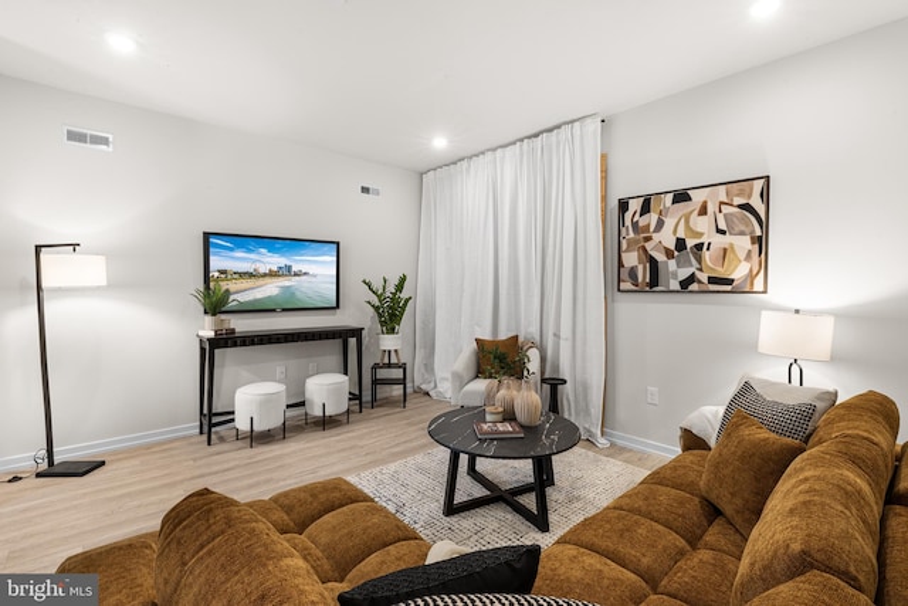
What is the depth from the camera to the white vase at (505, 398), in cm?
262.2
